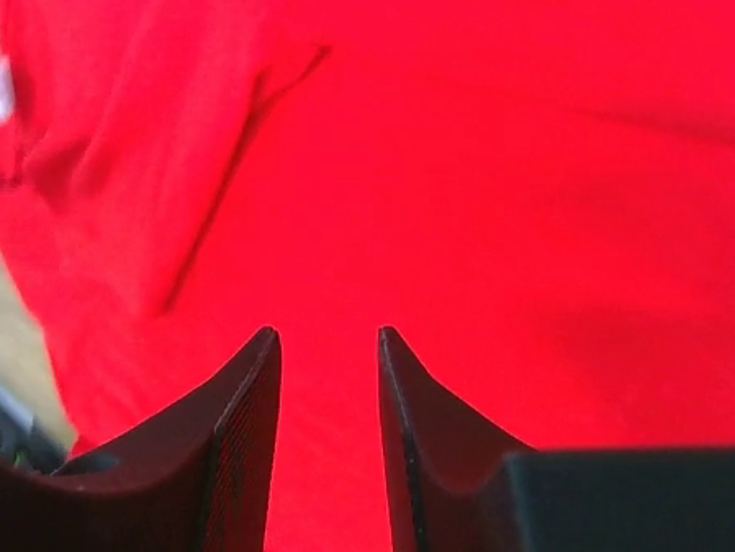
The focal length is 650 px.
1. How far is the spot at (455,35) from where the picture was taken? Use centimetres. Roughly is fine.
Approximately 19 cm.
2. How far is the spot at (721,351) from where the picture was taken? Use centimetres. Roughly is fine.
Approximately 17 cm.
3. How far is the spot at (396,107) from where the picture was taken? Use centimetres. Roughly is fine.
Approximately 21 cm.
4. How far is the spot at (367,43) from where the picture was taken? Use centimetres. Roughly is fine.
Approximately 20 cm.
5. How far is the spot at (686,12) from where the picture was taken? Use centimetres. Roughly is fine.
Approximately 15 cm.
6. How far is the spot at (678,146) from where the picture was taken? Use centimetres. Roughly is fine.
Approximately 16 cm.
